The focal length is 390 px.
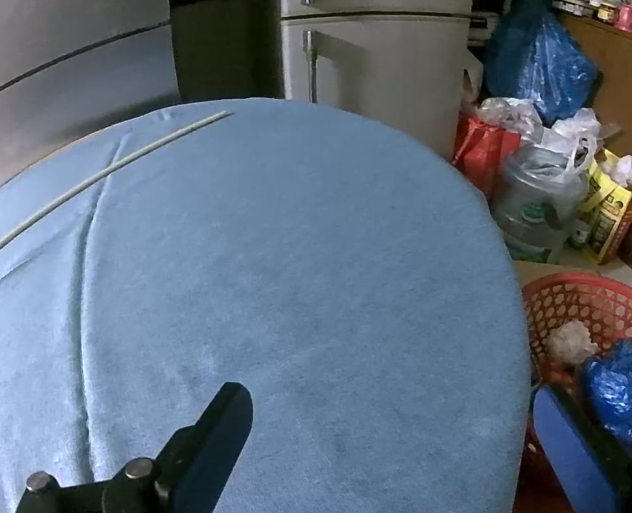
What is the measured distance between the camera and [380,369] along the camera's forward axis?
237 millimetres

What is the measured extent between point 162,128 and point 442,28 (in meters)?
0.73

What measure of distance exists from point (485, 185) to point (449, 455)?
104.0 centimetres

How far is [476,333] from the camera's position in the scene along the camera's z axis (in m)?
0.25

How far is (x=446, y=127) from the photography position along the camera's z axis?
3.496 feet

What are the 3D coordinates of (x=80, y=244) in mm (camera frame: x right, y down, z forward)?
(-262, -17, 375)

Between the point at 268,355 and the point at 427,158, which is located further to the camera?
the point at 427,158

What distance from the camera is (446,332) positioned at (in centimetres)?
25.3

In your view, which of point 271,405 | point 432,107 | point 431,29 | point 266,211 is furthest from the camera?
point 432,107

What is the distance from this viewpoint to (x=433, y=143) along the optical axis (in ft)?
3.56

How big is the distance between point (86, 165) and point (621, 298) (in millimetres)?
755

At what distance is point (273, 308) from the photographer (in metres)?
0.28

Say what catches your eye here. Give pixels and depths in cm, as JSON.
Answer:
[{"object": "blue cloth", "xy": [264, 290], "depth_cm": 29.9}]

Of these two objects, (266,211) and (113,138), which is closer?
(266,211)

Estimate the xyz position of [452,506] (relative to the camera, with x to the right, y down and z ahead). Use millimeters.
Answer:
(66, 131, 165)

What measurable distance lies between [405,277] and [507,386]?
116 millimetres

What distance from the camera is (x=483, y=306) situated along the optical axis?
0.873ft

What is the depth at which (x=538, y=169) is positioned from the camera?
95.1 cm
